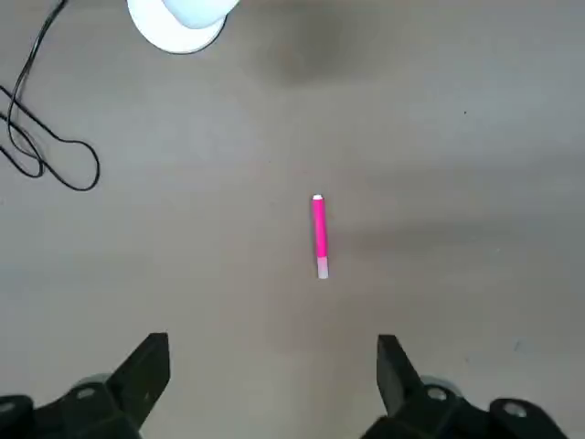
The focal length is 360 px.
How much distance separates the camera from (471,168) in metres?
0.54

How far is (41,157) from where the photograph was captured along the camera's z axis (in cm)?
54.5

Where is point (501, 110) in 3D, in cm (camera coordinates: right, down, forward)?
(30.8, -17.0, 52.3)

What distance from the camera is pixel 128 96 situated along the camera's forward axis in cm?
52.7

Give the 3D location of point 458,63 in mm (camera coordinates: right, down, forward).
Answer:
(239, -234, 512)

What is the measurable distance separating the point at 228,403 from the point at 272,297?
0.708ft

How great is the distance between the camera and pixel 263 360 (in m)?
0.60

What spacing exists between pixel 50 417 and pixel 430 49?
0.58m

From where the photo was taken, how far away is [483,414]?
9.5 cm

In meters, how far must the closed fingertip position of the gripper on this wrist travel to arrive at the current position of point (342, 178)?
0.41

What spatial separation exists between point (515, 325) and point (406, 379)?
0.60m

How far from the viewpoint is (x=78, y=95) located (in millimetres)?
527

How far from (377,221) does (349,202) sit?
5.4 centimetres

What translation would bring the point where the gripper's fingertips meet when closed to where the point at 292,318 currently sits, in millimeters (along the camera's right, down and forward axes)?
(5, 106, 433)

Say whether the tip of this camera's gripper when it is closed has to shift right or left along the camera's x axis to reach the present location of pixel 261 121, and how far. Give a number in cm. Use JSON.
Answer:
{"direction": "left", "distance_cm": 4.0}

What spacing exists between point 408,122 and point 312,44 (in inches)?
7.11

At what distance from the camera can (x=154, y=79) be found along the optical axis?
1.711 feet

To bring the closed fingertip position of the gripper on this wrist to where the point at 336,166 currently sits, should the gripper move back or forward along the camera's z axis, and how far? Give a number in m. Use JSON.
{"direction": "forward", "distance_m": 0.386}

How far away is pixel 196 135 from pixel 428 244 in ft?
1.31

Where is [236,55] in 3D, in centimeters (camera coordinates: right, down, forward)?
(-8.4, -24.6, 51.4)

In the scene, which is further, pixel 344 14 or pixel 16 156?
pixel 16 156

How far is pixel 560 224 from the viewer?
0.56m

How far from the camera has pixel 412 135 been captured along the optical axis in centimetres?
53.2

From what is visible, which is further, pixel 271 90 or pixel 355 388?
pixel 355 388
